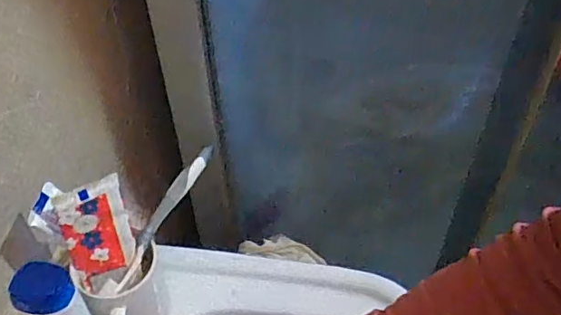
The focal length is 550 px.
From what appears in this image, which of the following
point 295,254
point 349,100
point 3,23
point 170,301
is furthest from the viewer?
point 349,100

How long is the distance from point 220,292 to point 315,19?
406 millimetres

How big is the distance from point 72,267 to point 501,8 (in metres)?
0.58

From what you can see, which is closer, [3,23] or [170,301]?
[3,23]

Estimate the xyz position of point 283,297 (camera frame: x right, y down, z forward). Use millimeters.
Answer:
(3, 153, 603)

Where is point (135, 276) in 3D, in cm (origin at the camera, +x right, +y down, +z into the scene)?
(-13.9, 11.4, 52.7)

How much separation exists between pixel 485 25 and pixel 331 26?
0.21 metres

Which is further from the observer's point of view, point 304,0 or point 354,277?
point 304,0

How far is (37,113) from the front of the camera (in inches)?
20.67

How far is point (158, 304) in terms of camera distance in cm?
59.3

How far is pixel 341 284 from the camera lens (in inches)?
23.96

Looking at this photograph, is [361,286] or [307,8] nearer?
[361,286]

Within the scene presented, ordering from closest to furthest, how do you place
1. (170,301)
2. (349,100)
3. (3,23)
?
(3,23) → (170,301) → (349,100)

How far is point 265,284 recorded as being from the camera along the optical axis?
23.96 inches

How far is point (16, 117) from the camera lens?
1.638 ft

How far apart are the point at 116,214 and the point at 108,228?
0.02 m

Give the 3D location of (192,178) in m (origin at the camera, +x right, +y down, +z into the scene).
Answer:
(-0.084, 0.020, 0.527)

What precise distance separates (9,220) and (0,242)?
0.02 metres

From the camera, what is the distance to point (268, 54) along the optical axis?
77.3cm

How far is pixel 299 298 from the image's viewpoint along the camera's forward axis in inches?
23.73

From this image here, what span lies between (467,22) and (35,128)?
20.70 inches

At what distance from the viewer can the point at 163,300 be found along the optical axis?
23.45 inches

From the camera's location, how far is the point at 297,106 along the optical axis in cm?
82.8
